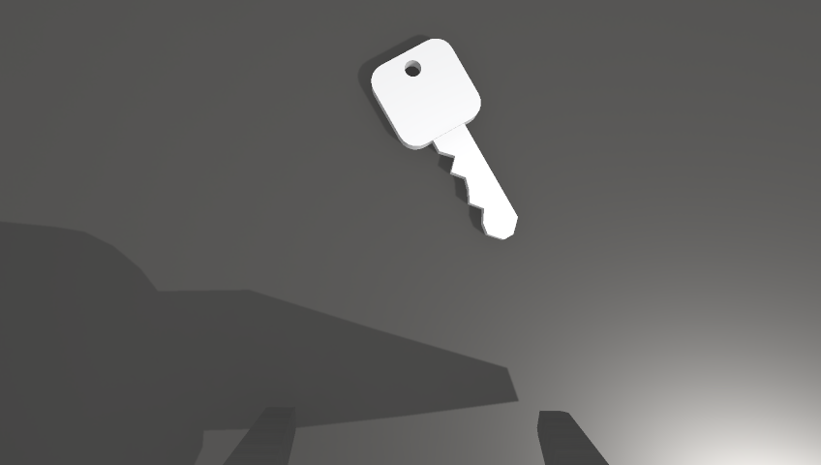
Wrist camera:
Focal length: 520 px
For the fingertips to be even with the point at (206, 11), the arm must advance 5 cm.
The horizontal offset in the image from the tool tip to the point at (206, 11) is 5 cm to the left.
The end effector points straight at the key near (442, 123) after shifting 1 cm to the right and 6 cm up.
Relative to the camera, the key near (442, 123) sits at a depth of 12 cm.
